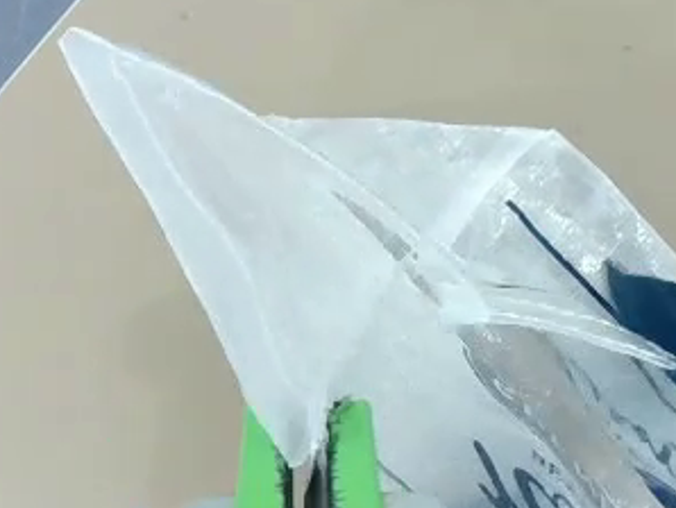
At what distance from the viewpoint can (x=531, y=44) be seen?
35.0 cm

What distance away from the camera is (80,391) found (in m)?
0.389

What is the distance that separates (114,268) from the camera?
0.381 metres

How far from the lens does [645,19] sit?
0.342 meters

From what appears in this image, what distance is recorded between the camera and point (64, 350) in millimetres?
387

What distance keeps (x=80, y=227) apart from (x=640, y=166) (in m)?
0.262

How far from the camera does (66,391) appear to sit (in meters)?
0.389

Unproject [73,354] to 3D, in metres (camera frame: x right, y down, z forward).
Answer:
(-0.129, 0.050, 0.387)

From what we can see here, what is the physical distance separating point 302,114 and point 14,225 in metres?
0.153

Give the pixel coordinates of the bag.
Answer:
(282, 234)

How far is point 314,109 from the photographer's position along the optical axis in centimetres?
36.2

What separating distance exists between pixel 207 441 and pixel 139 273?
0.087m

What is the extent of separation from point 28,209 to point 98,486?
0.469ft

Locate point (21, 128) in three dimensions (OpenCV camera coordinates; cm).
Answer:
(-15.4, -6.0, 37.7)

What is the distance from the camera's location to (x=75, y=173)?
0.377 metres
